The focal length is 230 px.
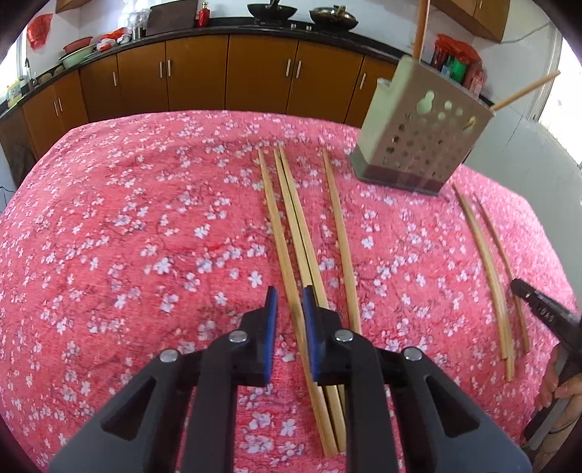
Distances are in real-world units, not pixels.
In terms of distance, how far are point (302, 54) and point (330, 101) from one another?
0.355 metres

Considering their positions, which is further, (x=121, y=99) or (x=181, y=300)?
(x=121, y=99)

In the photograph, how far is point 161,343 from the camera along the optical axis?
0.354ft

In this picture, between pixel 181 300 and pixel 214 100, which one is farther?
pixel 214 100

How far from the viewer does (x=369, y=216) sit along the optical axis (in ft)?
0.665

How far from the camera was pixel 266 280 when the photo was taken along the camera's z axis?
148 millimetres

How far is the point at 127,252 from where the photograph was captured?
13.7 centimetres

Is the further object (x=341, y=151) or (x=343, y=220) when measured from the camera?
(x=341, y=151)

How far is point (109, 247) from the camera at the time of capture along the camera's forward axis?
136 mm

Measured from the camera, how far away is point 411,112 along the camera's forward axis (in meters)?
0.166

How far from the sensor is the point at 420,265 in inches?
6.94

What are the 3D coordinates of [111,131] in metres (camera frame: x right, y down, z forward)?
(-0.275, -0.163, 0.237)

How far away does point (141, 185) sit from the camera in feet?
0.591

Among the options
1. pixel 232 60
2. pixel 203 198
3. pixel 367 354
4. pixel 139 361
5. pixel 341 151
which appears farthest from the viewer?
pixel 232 60

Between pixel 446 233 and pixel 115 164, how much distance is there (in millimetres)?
387

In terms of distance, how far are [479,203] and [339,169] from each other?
0.276 metres

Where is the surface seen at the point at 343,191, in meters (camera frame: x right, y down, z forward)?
(0.053, -0.045, 0.218)

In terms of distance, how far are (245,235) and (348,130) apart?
25.4 cm

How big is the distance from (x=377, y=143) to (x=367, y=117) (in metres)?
0.042

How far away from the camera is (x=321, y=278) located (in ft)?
0.511

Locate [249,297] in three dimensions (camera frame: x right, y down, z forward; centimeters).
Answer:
(-2.6, 3.8, 13.8)

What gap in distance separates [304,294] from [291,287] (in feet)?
0.103

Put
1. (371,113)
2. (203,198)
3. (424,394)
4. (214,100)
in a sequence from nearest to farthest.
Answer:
(424,394)
(203,198)
(371,113)
(214,100)
